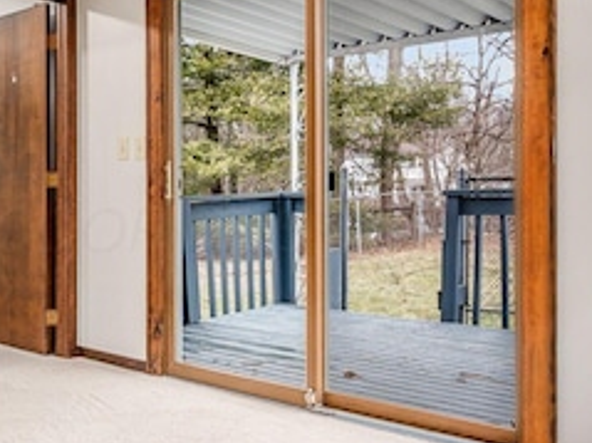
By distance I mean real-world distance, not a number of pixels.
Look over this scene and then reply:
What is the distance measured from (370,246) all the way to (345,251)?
0.77 ft

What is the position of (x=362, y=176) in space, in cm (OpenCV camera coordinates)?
(30, -21, 396)

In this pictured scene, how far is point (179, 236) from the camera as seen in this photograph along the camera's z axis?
3.87 metres

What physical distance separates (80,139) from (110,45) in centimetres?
52

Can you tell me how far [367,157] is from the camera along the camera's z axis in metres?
3.94

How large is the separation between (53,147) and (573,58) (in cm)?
265

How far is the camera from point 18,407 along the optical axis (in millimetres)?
3150

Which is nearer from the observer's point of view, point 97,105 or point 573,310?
point 573,310

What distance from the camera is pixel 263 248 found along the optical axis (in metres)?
5.43

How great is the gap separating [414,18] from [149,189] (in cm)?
161

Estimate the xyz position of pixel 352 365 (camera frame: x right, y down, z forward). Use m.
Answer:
(0.26, 0.71, 4.06)

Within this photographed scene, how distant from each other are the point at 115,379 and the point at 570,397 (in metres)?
1.96

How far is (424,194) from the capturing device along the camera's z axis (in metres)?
4.07

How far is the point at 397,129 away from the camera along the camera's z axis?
398 cm

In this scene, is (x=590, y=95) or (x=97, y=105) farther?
(x=97, y=105)

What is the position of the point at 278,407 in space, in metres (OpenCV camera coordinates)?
(-0.09, 0.77, 3.37)

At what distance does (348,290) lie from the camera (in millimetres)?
4859

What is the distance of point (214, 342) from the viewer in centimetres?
442

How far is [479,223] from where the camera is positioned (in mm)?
4455

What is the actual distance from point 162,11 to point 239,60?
475 mm
